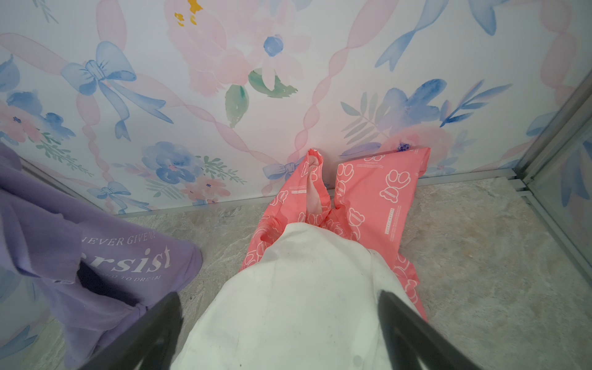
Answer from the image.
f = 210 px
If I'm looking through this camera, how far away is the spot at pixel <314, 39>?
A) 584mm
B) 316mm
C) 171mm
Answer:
B
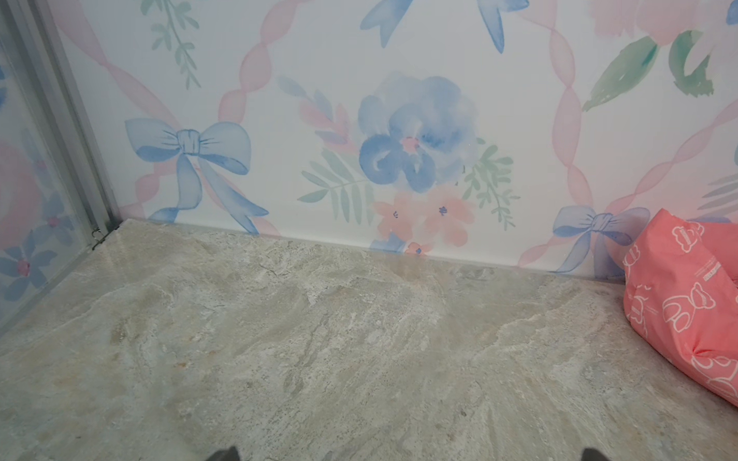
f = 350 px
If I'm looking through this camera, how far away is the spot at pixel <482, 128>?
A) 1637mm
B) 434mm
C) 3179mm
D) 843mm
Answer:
B
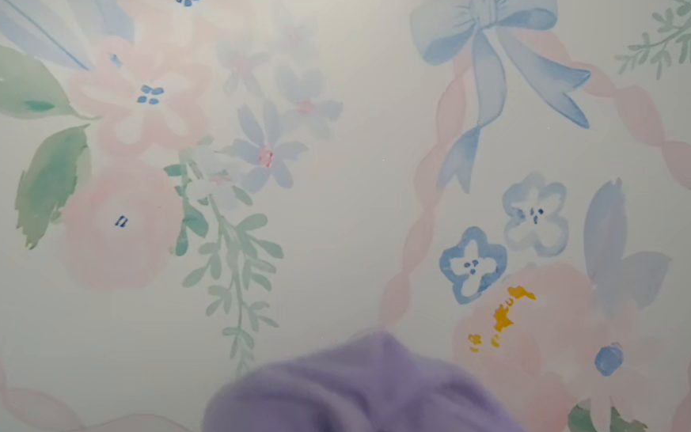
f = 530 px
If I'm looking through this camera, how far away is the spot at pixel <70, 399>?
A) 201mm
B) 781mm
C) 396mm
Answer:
C
